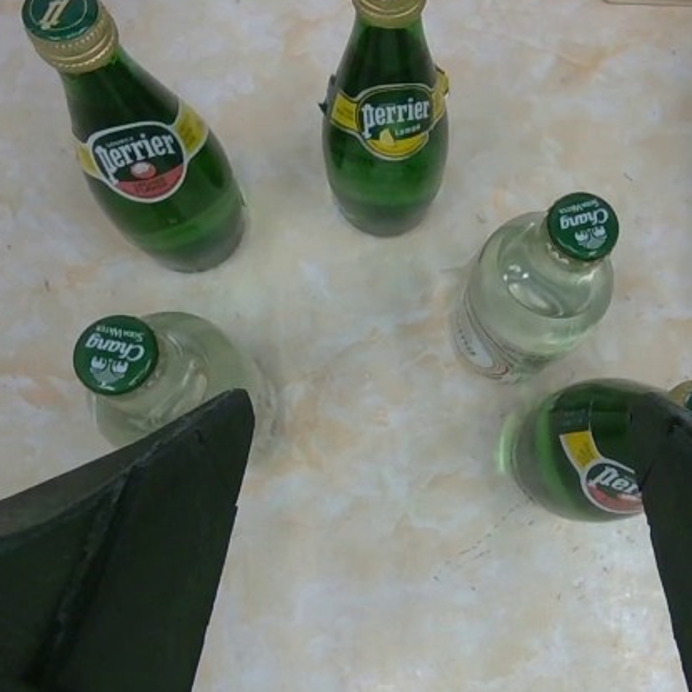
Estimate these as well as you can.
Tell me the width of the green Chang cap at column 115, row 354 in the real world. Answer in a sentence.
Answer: To fit around the green Chang cap at column 115, row 354, the fingers should spread 0.026 metres.
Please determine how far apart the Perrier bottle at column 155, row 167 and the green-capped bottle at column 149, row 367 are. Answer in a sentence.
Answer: The Perrier bottle at column 155, row 167 and the green-capped bottle at column 149, row 367 sit about 0.114 metres from each other.
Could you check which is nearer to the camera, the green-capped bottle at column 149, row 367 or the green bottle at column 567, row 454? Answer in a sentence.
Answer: Of the two, the green-capped bottle at column 149, row 367 and the green bottle at column 567, row 454, the one nearest the camera is the green-capped bottle.
